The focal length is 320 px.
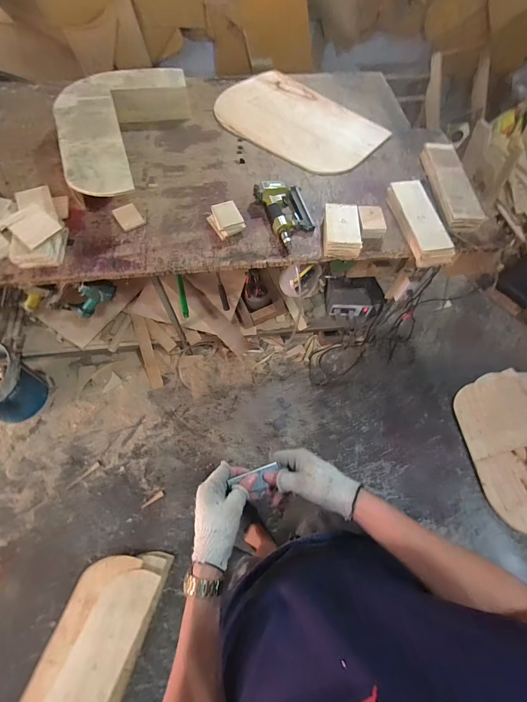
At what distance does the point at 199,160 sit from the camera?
109.3 cm

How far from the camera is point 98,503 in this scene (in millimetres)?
1295

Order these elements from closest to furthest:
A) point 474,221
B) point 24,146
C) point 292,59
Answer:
point 474,221 < point 24,146 < point 292,59

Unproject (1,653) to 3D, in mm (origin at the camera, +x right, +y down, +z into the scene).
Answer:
(-887, 1027, 1075)

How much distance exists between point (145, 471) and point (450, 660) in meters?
1.327

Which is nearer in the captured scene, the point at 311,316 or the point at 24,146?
the point at 24,146

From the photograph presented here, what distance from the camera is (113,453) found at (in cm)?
138.0

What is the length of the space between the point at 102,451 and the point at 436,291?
179.0 centimetres

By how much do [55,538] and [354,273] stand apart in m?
1.516

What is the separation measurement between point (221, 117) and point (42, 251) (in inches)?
33.02

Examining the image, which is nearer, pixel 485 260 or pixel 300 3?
pixel 485 260

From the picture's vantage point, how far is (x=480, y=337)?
5.675ft

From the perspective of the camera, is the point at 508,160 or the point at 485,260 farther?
the point at 508,160

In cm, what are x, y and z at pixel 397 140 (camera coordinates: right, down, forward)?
(51.3, -80.1, 121.0)

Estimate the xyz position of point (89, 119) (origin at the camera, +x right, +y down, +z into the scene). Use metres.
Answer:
(-0.560, -0.743, 1.019)

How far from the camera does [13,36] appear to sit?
138.2 cm

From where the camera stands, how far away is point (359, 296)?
142.0cm

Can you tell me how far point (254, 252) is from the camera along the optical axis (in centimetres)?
95.5

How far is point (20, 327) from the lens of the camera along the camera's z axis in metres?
1.355

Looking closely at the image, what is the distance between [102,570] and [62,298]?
3.284ft

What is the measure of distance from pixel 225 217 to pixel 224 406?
0.853 meters

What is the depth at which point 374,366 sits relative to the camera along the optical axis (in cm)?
153.8

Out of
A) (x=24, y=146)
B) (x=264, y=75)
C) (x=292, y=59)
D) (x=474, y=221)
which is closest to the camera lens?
(x=474, y=221)
